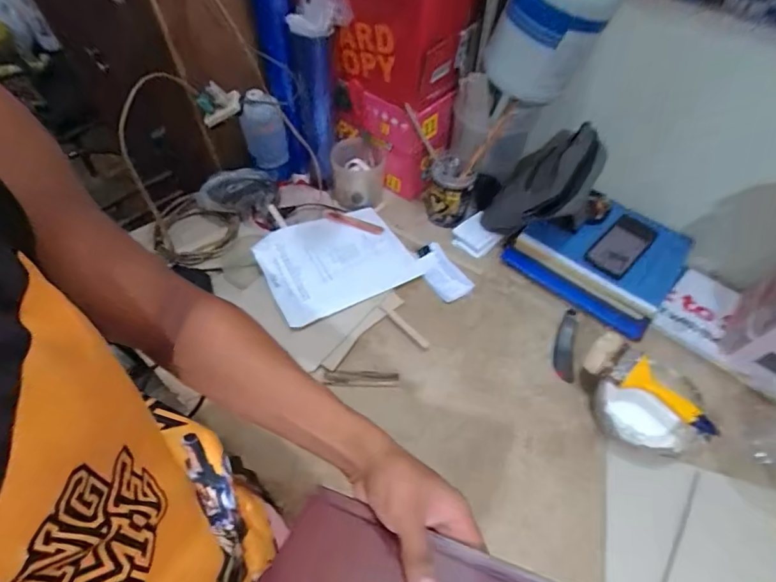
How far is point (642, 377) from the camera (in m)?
0.630
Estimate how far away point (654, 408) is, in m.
0.611
